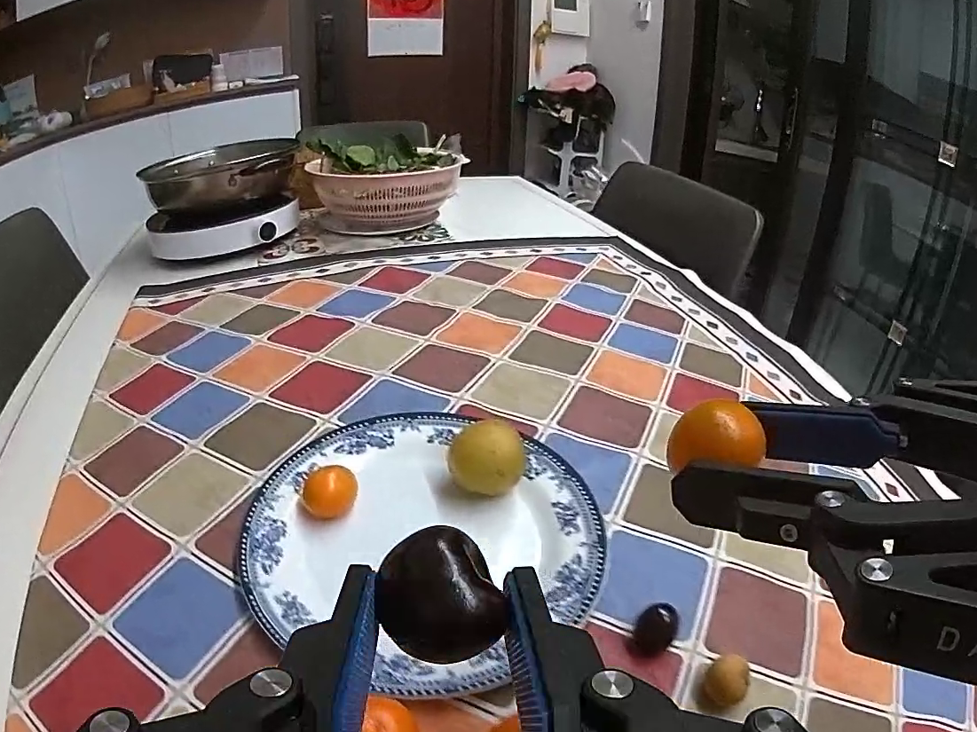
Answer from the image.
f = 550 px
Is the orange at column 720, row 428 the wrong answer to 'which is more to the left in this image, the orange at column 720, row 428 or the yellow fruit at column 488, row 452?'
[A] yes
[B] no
[A] yes
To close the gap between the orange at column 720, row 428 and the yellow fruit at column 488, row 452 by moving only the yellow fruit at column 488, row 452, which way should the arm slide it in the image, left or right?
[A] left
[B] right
[B] right
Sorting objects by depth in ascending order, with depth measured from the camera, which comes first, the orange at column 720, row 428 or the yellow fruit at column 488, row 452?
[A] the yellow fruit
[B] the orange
[B] the orange
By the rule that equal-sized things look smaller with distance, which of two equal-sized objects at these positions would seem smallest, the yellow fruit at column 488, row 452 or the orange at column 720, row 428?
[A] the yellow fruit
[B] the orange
[A] the yellow fruit
